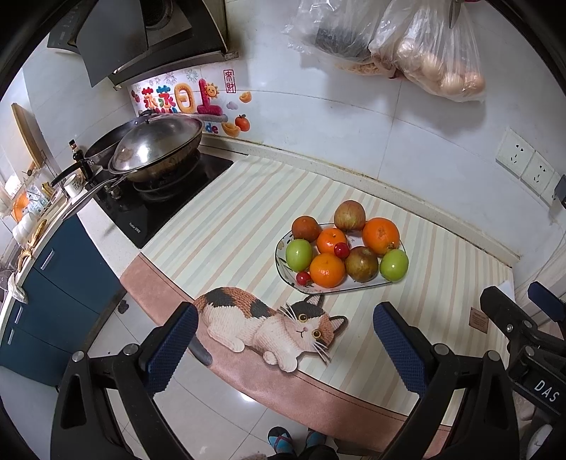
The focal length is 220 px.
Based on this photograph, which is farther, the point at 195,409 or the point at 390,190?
the point at 195,409

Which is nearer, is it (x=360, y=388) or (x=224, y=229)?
(x=360, y=388)

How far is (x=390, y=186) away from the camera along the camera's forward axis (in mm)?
525

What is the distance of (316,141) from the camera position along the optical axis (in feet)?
1.808

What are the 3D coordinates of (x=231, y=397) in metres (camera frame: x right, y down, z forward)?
(-0.272, 0.801, 0.866)

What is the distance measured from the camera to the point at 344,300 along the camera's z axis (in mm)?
392

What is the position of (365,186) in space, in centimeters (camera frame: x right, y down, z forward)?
(22.4, -14.8, 56.1)

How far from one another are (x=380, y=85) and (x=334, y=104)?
4.99 inches

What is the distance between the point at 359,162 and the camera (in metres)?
0.530

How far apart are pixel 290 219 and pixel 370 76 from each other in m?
0.388

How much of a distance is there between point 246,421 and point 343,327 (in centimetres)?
91.4

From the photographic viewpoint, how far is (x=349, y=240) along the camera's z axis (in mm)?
465

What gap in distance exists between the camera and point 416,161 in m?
0.431

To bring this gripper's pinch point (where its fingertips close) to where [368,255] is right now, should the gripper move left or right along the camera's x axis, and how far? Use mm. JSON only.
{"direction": "right", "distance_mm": 151}

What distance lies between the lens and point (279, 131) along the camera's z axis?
584 mm

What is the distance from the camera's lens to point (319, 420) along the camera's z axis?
260 mm

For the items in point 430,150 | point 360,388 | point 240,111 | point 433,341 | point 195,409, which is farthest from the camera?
point 195,409

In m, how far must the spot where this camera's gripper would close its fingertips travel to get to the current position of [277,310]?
0.272

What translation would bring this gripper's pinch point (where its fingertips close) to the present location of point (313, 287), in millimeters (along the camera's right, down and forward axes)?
(53, 54, 264)

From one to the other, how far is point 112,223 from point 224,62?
1.975 feet

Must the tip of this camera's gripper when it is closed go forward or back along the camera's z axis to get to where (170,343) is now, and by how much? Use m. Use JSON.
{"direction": "back", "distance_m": 0.052}

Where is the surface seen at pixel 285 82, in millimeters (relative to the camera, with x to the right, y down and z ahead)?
(2, -402, 448)

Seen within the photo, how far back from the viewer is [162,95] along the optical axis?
0.669 m

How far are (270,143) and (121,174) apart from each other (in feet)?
1.497

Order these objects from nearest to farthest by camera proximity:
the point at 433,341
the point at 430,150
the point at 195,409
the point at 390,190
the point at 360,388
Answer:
the point at 360,388, the point at 433,341, the point at 430,150, the point at 390,190, the point at 195,409

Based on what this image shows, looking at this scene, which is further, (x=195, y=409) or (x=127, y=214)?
(x=195, y=409)

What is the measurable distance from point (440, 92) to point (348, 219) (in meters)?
0.311
